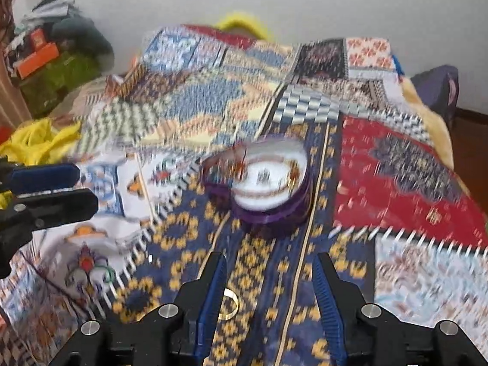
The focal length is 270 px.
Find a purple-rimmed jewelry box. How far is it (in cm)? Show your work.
Location: (261, 179)
Opposite edges: (216, 200), (310, 176)
Size in the image = √((310 - 216)² + (200 - 176)²) = 97 px
Physical size ≈ 8.3 cm
Distance from the camera = focal length × physical size / size in the image = 270 × 8.3 / 97 = 23.1 cm
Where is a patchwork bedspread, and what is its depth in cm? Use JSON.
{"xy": [397, 224], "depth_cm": 19.6}
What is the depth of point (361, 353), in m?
0.062
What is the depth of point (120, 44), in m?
1.358
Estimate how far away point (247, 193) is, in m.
0.212
